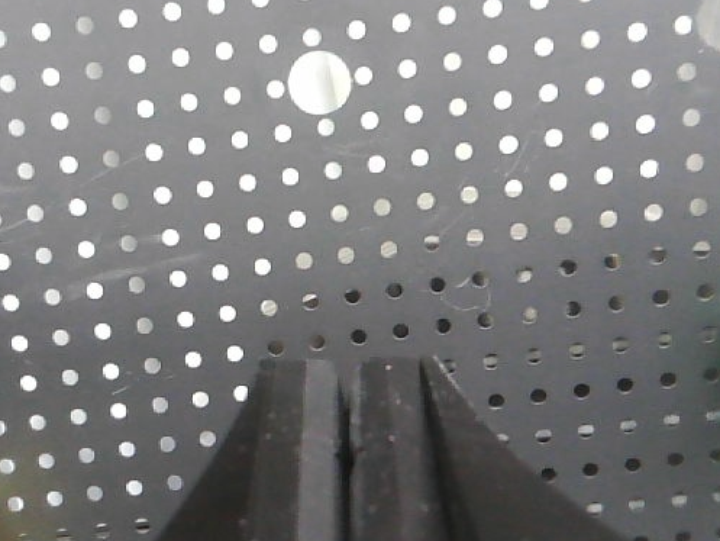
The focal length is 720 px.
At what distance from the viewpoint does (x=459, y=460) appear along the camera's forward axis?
85mm

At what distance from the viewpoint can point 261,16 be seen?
0.241 m

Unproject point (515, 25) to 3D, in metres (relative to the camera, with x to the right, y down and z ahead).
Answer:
(0.053, -0.084, 0.240)

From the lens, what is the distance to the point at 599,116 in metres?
0.246

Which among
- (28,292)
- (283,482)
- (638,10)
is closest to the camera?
(283,482)

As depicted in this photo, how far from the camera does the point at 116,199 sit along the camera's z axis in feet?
0.839

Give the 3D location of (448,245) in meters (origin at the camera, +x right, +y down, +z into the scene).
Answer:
(0.032, -0.009, 0.257)

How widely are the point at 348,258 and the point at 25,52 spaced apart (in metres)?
0.135

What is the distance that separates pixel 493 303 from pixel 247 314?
3.53 inches

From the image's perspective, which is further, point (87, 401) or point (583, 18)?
point (87, 401)

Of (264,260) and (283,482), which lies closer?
(283,482)

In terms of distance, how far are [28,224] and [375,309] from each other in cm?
13.0

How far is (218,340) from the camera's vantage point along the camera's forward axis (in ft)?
0.870

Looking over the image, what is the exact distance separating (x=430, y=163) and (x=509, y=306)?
59 mm

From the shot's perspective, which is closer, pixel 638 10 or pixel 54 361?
pixel 638 10

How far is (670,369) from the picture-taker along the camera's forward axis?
26.5 cm

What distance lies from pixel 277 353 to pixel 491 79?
12.5 cm

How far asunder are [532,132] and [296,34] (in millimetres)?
89

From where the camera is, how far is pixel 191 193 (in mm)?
255

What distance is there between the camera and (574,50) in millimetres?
242

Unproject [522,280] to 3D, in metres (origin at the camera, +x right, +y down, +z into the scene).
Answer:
(0.058, 0.004, 0.260)

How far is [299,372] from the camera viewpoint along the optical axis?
0.354 ft

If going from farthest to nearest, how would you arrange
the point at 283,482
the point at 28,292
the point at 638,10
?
the point at 28,292, the point at 638,10, the point at 283,482
